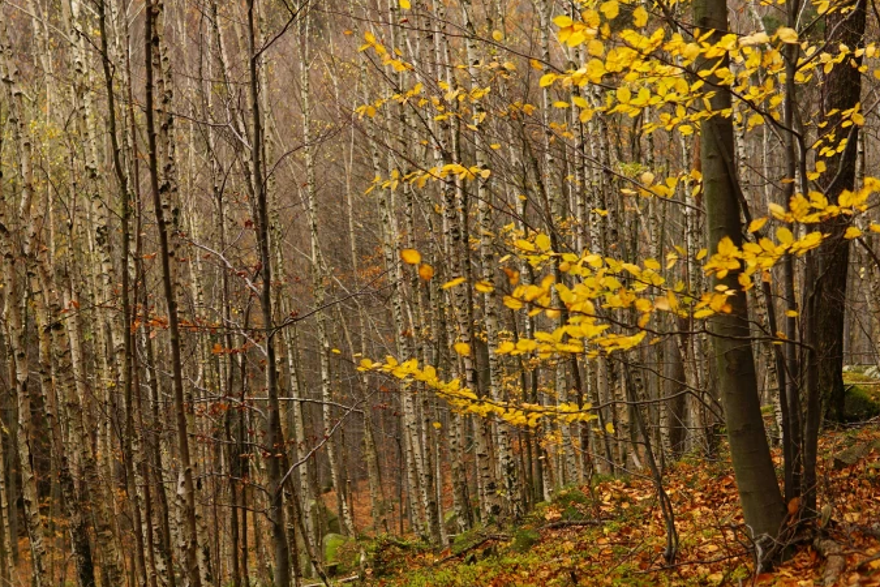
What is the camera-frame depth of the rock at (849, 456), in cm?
502.7
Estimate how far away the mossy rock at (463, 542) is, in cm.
646.1
